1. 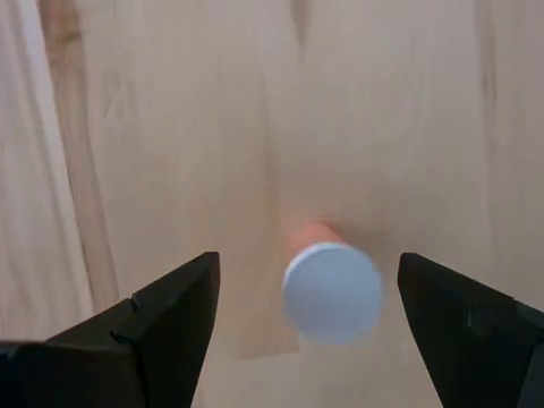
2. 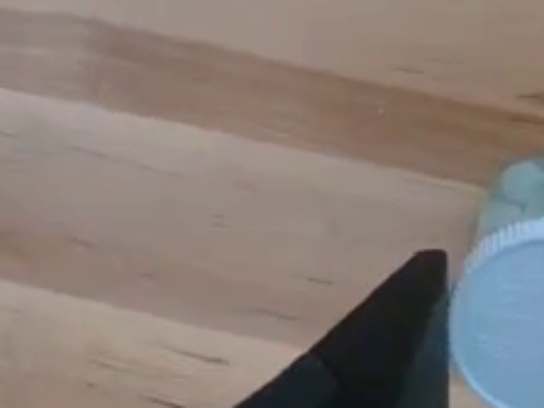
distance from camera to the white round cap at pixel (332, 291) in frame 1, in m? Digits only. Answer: 0.096
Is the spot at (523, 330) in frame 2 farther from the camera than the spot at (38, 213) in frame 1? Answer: No
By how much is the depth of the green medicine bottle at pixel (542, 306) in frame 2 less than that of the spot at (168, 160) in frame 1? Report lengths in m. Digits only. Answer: 0.066
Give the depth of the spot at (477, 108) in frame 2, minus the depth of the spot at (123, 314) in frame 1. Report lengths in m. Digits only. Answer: 0.088
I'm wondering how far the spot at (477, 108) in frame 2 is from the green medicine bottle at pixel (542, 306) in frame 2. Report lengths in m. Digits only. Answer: 0.074
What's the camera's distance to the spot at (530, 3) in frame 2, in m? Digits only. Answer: 0.148
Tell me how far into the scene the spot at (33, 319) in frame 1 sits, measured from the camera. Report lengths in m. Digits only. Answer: 0.164
